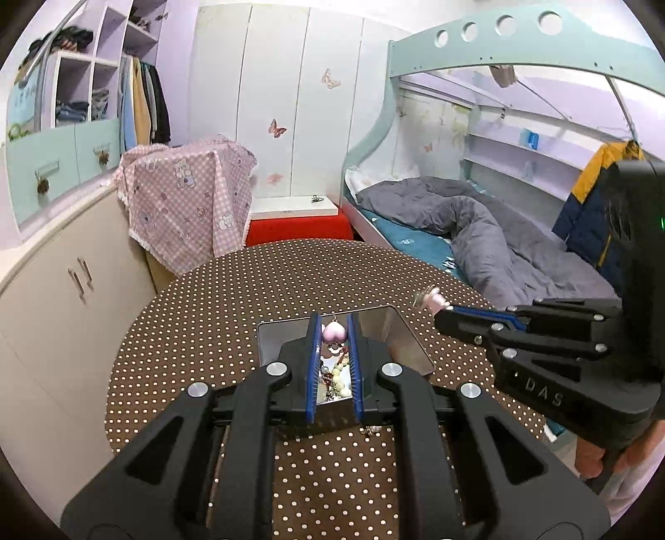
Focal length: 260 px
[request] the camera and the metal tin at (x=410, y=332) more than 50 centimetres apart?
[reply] No
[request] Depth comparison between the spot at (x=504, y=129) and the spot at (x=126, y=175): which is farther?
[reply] The spot at (x=504, y=129)
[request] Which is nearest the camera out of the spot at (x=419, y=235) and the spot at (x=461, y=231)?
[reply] The spot at (x=461, y=231)
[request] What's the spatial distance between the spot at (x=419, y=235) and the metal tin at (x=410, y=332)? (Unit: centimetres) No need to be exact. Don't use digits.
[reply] One hundred eleven centimetres
